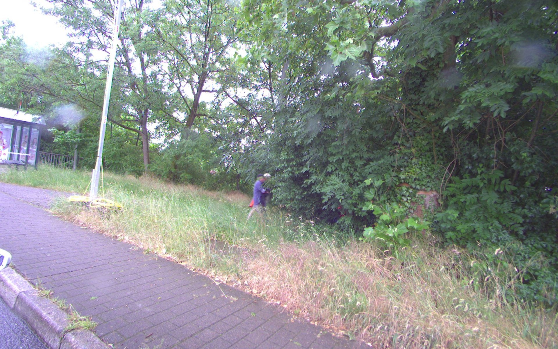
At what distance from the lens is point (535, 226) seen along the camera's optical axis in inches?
141

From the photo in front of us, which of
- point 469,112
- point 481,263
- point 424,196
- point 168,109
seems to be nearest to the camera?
point 469,112

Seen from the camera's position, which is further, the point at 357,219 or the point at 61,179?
the point at 61,179

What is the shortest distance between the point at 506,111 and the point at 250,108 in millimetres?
3593

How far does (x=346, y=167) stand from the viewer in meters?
4.43

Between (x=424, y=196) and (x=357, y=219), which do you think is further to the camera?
(x=357, y=219)

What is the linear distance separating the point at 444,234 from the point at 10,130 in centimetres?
2023

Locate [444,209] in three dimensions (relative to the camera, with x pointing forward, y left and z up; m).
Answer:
(4.10, -2.35, -0.37)

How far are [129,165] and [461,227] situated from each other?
16.2 metres

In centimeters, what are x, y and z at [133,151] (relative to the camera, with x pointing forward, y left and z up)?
(1618, 830, 167)

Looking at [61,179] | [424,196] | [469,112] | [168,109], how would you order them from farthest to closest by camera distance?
[168,109]
[61,179]
[424,196]
[469,112]

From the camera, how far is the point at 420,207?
411 centimetres

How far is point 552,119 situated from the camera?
3.57m

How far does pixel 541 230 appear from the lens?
138 inches

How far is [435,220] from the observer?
13.4 ft

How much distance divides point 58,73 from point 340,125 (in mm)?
15197

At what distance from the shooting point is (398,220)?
3861 millimetres

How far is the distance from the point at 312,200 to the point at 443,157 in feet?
8.38

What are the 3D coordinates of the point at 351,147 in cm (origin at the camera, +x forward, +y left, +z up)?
(439, -109, 51)

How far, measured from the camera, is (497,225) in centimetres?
357

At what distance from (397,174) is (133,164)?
1523 cm

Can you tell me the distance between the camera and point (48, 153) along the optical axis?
1961cm
